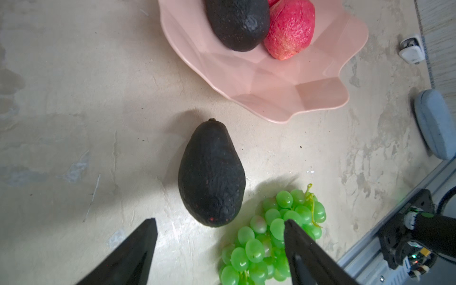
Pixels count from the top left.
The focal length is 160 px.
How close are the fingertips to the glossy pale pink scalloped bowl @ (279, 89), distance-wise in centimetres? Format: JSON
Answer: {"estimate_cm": 16.1}
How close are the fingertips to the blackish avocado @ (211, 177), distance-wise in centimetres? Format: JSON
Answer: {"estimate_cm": 4.2}
